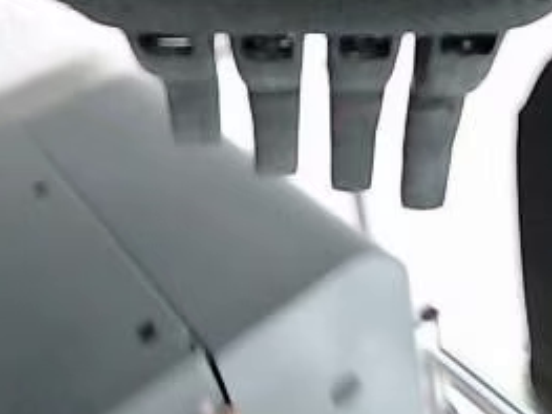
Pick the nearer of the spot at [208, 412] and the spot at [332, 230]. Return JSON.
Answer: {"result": "spot at [208, 412]"}
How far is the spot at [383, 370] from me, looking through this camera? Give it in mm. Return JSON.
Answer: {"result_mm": 425}
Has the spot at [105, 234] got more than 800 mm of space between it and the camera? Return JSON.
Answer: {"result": false}
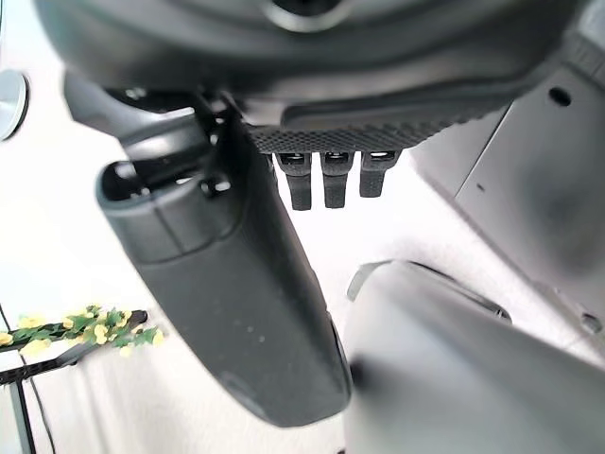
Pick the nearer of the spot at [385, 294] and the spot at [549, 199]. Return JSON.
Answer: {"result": "spot at [385, 294]"}
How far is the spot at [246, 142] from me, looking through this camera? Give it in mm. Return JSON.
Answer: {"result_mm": 64}
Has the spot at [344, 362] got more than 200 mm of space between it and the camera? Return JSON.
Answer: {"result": false}
